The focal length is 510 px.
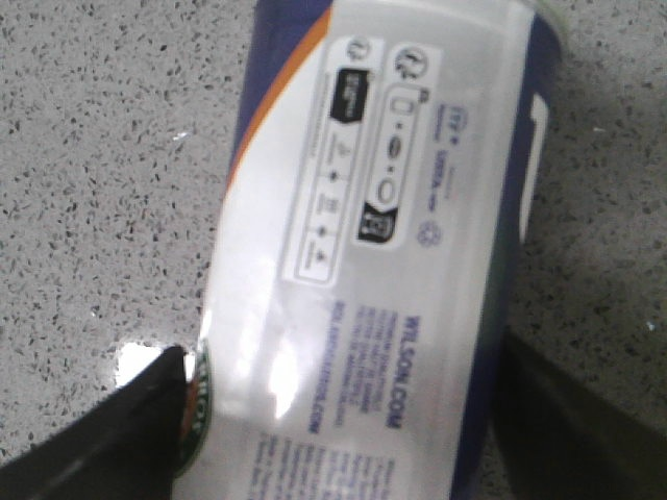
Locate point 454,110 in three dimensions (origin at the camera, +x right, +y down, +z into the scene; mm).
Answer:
(23, -23, 94)

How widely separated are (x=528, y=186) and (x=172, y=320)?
11.9cm

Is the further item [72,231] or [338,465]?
[72,231]

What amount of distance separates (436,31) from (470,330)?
0.06 meters

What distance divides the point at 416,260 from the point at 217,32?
4.96 inches

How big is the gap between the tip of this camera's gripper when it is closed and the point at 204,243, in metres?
0.08

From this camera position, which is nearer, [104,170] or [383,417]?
[383,417]

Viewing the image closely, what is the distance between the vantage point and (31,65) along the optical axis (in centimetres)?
18.6

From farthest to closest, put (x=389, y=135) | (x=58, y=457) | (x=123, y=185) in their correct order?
(x=123, y=185) > (x=389, y=135) > (x=58, y=457)

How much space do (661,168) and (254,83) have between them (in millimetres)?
126

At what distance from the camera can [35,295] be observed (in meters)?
0.18

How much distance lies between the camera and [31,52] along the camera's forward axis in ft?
0.61

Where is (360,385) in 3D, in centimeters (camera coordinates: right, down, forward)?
(0.5, 2.6, 9.0)

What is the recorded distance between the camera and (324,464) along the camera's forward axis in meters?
0.09

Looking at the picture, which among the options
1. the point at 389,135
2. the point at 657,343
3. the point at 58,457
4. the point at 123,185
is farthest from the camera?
the point at 123,185

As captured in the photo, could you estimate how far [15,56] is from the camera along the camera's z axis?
0.19m

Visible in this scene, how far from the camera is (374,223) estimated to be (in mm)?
92

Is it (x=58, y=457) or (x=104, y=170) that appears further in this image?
(x=104, y=170)

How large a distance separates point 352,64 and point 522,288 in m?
0.10

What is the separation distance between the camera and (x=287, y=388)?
91mm

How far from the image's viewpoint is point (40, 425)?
0.17m

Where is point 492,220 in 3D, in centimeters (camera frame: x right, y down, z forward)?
(3.0, -0.3, 9.6)

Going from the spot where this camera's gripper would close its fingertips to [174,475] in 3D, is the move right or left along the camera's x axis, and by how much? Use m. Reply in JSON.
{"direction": "left", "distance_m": 0.033}

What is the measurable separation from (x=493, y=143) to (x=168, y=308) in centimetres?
11.9

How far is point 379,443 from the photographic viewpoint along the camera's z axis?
9.0 centimetres

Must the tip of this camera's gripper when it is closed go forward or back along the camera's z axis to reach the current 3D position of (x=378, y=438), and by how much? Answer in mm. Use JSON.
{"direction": "back", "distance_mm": 27}

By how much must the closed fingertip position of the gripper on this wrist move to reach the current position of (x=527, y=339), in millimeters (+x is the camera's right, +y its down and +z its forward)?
(57, -1, 39)
